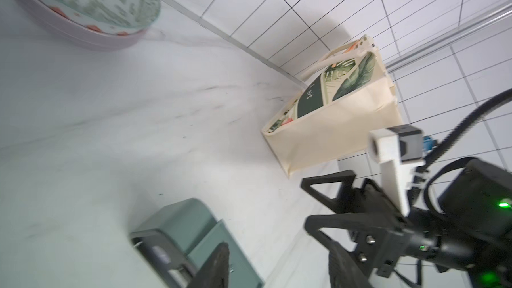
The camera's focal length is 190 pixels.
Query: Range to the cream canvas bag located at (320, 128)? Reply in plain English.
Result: The cream canvas bag sits about 393 mm away.
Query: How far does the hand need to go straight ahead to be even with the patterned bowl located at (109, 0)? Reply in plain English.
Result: About 207 mm along the axis.
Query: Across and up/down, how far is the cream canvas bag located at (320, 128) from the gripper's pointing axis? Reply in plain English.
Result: The sideways and vertical offset from the gripper's axis to the cream canvas bag located at (320, 128) is 95 mm to the right and 67 mm down.
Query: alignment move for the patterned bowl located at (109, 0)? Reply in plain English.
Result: Slide 192 mm to the left and 125 mm up.
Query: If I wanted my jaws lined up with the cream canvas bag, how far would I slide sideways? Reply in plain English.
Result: Should be 95 mm to the right.
